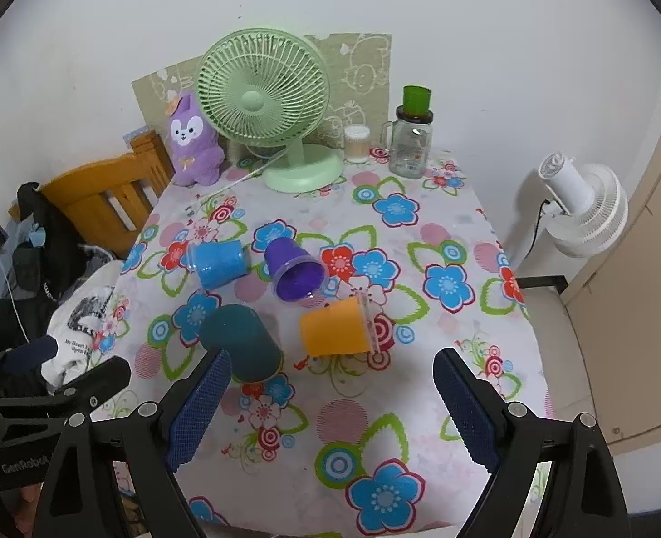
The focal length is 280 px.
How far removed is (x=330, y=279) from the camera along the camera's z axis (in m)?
0.402

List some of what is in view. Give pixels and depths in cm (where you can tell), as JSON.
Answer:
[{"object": "dark teal cup", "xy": [242, 344], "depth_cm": 24.5}, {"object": "blue cup", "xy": [218, 264], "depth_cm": 37.1}, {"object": "purple cup", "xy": [294, 270]}, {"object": "orange cup", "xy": [337, 332], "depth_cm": 29.4}]

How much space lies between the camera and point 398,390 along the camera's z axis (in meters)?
0.302

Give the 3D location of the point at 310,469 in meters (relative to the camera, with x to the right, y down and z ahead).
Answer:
(-0.022, 0.221, 0.251)

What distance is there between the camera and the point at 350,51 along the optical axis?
0.448 m

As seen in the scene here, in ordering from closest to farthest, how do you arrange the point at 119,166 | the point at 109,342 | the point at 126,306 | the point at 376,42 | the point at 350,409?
the point at 350,409 → the point at 109,342 → the point at 126,306 → the point at 376,42 → the point at 119,166

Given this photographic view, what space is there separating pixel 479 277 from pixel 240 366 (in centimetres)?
35.7

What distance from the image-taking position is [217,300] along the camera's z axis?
39.5 cm

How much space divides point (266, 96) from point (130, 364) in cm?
44.9

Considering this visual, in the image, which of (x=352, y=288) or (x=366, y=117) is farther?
(x=366, y=117)

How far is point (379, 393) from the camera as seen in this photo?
302mm

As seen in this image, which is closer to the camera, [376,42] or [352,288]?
[352,288]

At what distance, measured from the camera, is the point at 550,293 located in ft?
3.779

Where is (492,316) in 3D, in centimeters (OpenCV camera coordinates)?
(23.2, 6.7, 34.7)

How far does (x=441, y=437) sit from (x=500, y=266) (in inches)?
11.24

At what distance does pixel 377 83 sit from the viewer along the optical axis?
50.6cm

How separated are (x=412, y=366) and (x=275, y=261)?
21.9cm

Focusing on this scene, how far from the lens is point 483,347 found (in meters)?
0.321
